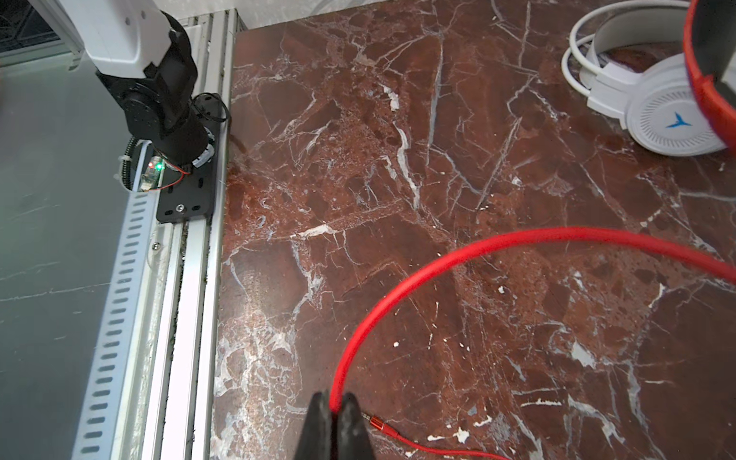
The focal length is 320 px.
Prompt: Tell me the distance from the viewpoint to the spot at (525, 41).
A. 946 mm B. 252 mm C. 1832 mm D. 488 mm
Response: D

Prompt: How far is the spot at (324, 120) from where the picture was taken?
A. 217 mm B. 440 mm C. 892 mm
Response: B

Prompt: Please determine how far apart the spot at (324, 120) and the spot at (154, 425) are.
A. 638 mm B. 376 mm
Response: B

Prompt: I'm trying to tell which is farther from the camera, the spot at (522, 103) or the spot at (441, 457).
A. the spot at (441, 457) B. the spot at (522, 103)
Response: B

